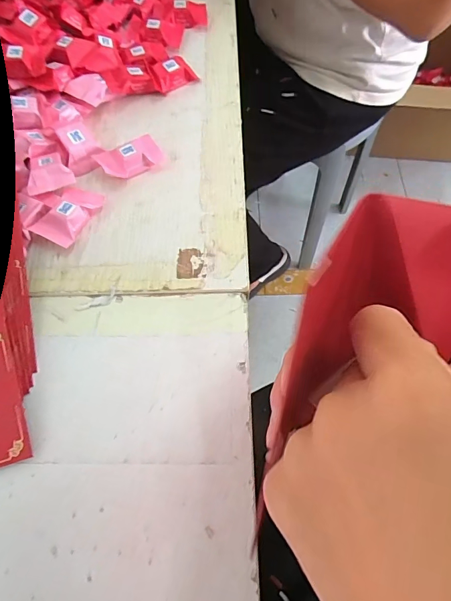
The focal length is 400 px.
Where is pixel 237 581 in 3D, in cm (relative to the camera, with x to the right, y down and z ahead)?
(0.7, 15.5, 22.0)

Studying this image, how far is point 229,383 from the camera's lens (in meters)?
0.267

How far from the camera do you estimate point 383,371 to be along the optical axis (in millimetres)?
108

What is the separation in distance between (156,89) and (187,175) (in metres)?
0.097

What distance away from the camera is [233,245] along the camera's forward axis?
12.18 inches

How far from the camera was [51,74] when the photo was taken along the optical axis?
342 millimetres

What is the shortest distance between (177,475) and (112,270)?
0.152 metres

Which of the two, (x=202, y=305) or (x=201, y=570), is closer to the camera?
(x=201, y=570)

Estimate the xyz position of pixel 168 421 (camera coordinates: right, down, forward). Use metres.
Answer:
(-0.037, 0.078, 0.258)

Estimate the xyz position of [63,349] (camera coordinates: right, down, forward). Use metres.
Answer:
(-0.113, 0.034, 0.277)

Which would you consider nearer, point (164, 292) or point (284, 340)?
point (164, 292)

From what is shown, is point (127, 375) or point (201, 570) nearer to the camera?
point (201, 570)

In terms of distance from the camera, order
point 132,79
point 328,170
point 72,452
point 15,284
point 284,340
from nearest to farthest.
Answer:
point 72,452 → point 15,284 → point 132,79 → point 284,340 → point 328,170

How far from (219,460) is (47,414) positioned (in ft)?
0.376

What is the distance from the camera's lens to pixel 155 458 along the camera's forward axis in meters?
0.249

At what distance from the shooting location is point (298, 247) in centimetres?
120.0

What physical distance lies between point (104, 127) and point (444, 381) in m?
0.355

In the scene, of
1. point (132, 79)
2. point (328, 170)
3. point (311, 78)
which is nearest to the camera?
point (132, 79)

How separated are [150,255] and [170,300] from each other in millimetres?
40

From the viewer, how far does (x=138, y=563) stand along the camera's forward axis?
22.6cm

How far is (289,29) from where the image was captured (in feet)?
2.059

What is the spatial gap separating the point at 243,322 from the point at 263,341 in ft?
2.623

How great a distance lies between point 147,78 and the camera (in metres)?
0.361
